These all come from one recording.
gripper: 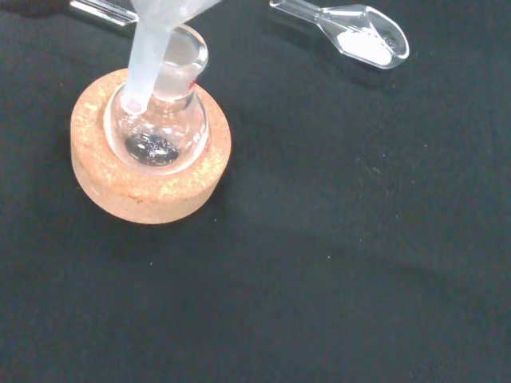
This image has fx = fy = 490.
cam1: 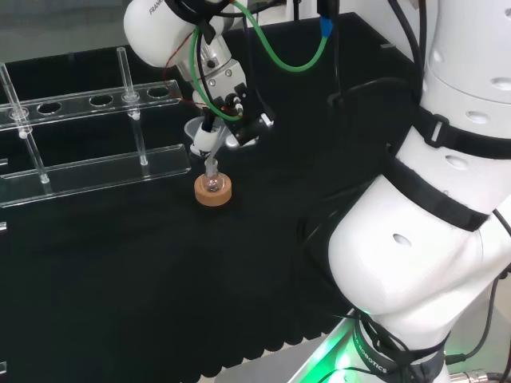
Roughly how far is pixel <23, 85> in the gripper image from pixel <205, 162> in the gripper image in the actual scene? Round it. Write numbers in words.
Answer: Eleven centimetres.
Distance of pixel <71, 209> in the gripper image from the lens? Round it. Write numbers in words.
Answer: Twenty-four centimetres.
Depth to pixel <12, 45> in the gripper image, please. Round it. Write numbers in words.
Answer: Twenty-seven centimetres.
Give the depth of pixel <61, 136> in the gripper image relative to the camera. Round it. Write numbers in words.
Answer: Twenty-six centimetres.
